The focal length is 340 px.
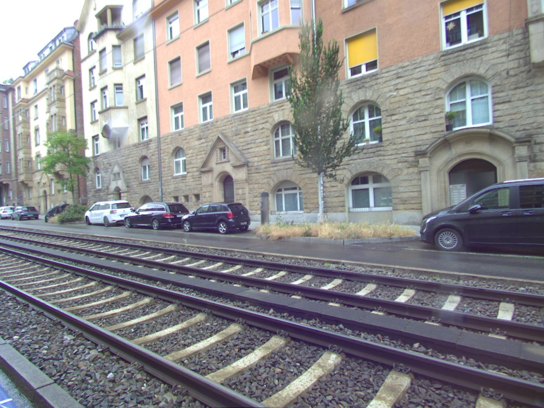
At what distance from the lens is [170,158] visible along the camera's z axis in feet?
82.0

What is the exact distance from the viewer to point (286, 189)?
64.6 feet

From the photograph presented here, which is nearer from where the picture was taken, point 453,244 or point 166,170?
point 453,244

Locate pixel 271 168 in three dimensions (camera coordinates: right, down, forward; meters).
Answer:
(-0.03, -1.94, 19.34)

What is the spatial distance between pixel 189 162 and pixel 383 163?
13.4m

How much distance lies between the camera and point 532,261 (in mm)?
8573

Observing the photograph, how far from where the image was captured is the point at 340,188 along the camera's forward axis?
16.9 meters

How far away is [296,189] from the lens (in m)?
18.9

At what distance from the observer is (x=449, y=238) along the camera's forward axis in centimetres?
985

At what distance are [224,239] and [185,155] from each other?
11892 millimetres

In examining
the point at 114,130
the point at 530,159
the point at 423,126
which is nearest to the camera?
the point at 530,159

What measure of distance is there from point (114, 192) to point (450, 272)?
28.0 m

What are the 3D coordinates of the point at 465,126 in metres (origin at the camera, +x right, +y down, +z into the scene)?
(7.65, -2.99, 14.10)

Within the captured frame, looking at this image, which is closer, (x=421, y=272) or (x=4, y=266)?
(x=4, y=266)

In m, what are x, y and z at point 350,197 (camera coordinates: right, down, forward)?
(3.83, -0.32, 17.15)

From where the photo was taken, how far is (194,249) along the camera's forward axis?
10336 millimetres

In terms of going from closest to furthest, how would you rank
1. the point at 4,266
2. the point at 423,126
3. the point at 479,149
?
the point at 4,266, the point at 479,149, the point at 423,126

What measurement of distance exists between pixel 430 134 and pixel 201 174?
13.9 m

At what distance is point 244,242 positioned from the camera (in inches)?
486

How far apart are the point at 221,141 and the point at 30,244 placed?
39.4 ft

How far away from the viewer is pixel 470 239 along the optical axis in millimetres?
9690

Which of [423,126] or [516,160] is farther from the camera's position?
[423,126]

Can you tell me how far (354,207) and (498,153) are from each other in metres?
6.17
